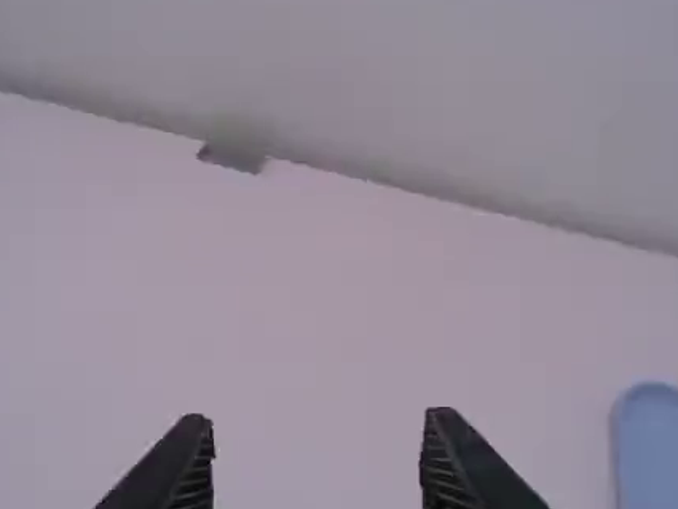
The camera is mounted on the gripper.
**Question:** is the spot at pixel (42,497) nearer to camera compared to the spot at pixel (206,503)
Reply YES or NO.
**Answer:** NO

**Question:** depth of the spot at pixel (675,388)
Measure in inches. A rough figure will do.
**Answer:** 17

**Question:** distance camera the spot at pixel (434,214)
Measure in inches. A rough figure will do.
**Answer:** 22

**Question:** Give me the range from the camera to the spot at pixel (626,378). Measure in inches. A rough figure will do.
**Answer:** 18

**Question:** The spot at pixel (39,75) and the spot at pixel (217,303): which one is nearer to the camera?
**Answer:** spot at pixel (217,303)

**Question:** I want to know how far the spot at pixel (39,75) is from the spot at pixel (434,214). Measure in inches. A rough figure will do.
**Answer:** 17

